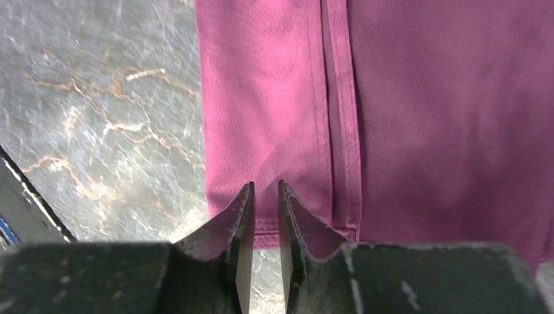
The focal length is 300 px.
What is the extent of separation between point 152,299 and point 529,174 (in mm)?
142

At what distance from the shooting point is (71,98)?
0.729 feet

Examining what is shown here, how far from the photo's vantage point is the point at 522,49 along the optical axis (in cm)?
11.5

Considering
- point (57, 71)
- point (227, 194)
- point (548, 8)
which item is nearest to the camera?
point (548, 8)

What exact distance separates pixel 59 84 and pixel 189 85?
12.3 centimetres

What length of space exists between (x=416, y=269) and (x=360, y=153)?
0.112 meters

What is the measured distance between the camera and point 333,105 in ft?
0.465

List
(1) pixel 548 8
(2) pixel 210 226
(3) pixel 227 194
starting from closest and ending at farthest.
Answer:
(2) pixel 210 226 < (1) pixel 548 8 < (3) pixel 227 194

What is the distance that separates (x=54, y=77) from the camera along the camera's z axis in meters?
0.226

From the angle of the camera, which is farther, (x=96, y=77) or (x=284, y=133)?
(x=96, y=77)

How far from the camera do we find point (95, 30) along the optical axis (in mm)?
202

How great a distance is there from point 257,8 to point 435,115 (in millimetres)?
98

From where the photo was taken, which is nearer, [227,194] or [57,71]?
[227,194]

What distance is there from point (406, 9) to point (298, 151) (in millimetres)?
77

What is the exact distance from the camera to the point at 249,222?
0.102 metres

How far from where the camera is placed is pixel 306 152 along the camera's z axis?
0.487 ft

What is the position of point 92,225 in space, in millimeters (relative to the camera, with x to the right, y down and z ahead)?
(-148, 55, 237)

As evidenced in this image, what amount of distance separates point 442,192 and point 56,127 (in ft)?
0.891

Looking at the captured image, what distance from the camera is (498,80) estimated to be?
4.69 inches

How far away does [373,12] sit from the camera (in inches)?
5.13

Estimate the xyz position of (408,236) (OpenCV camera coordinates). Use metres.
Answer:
(0.062, 0.037, 0.143)

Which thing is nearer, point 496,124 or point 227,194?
point 496,124

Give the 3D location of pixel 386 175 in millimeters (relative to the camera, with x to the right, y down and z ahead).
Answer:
(50, 8, 139)
